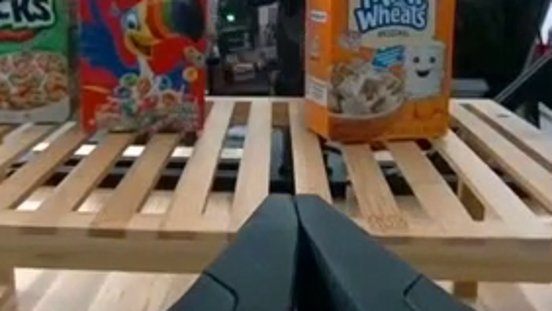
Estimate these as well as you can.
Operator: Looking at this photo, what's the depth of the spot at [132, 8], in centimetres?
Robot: 36.1 cm
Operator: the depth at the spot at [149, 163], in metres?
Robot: 0.329 m
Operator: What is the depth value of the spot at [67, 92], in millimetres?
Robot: 389 mm
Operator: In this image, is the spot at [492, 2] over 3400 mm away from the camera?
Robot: no
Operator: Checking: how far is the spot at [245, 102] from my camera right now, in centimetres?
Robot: 47.4 cm
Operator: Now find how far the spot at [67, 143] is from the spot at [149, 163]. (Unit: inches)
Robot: 2.4 in
